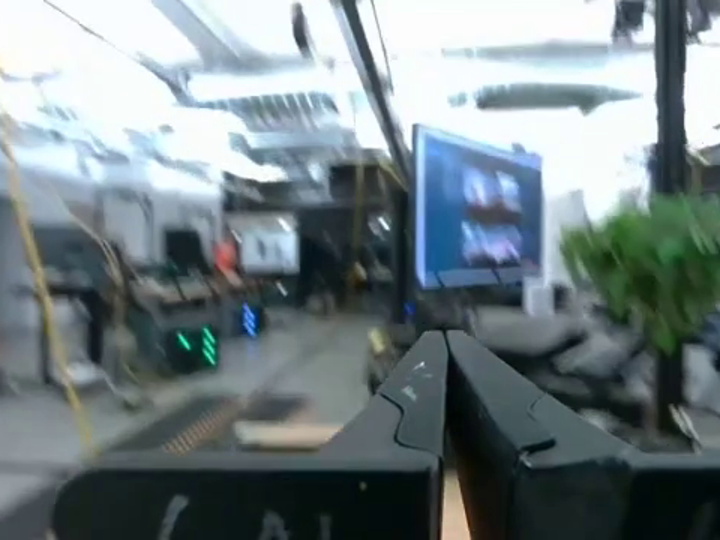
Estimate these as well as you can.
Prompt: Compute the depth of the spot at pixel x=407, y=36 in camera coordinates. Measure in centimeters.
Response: It's about 474.3 centimeters away.

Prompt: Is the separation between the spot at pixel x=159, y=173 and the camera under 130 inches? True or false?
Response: false

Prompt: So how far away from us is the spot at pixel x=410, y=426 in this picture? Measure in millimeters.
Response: Somewhere near 64 millimeters.

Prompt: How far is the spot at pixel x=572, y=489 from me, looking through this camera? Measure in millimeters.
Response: I'd estimate 42 millimeters.

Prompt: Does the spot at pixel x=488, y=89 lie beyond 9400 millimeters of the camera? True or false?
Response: false

